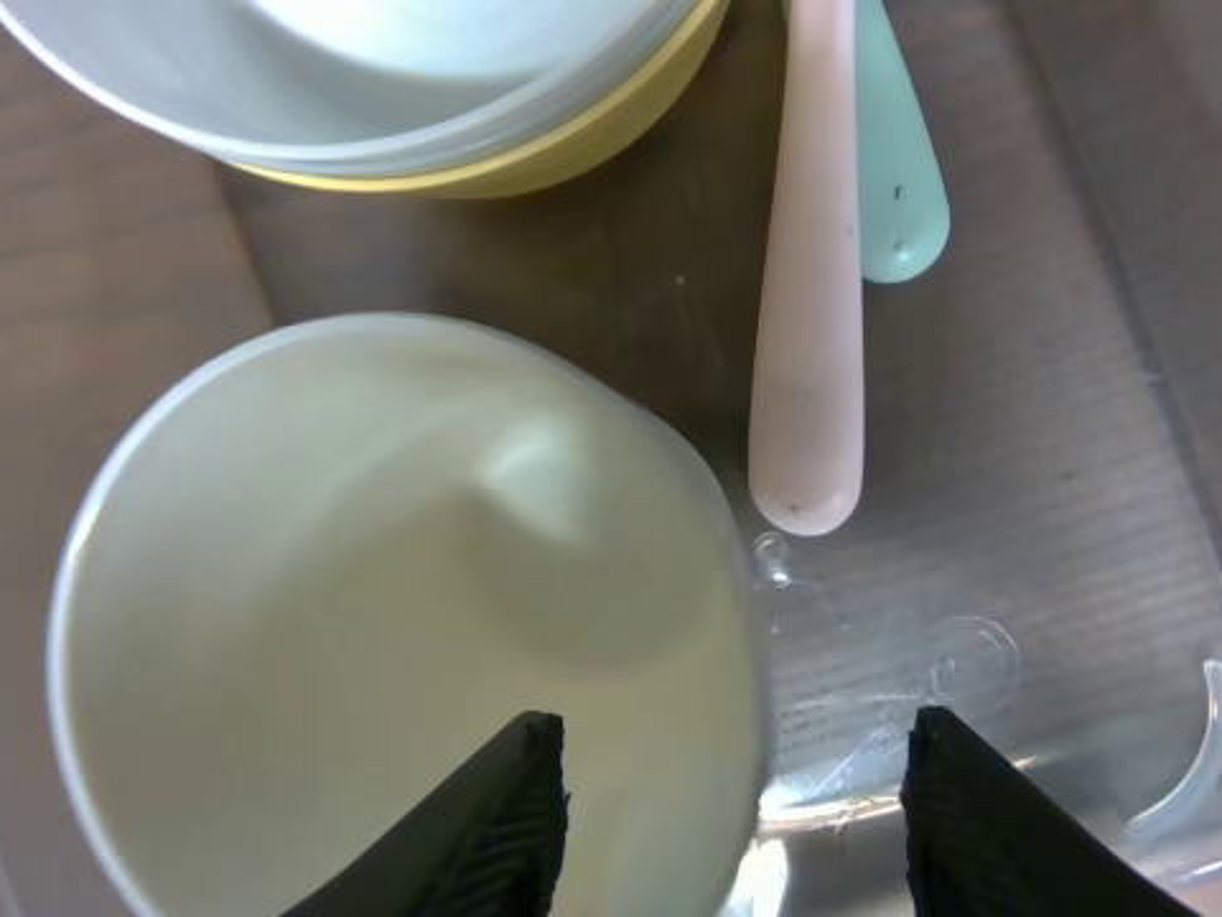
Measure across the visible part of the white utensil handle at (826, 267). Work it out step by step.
True size ≈ 1.7 cm
Edges: (767, 267), (859, 267)
Size in the image = 859 - 767 = 92 px
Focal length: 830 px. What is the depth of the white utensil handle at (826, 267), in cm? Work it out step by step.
Depth = focal length · true size / size in the image = 830 · 1.7 / 92 = 15.3 cm
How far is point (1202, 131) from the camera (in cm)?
15.4
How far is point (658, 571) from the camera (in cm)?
16.0
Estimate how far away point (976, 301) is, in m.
0.160
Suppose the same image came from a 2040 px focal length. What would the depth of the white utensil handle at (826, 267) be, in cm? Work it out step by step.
Depth = focal length · true size / size in the image = 2040 · 1.7 / 92 = 37.7 cm
